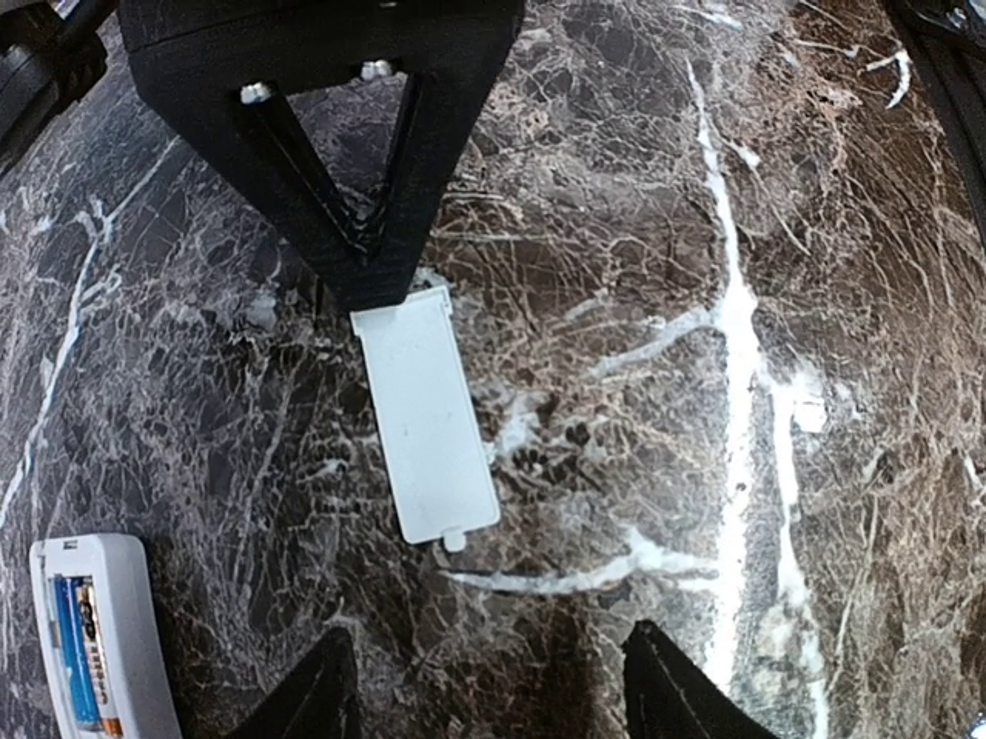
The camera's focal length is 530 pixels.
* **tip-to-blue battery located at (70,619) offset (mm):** 115 left, then 17 down, then 3 forward
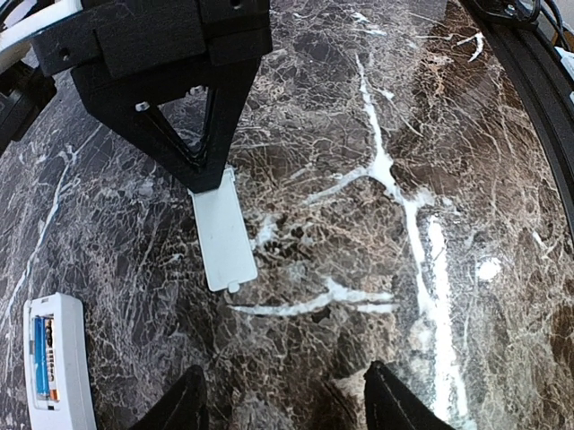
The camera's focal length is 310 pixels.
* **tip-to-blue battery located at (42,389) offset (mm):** 122 left, then 36 down, then 2 back
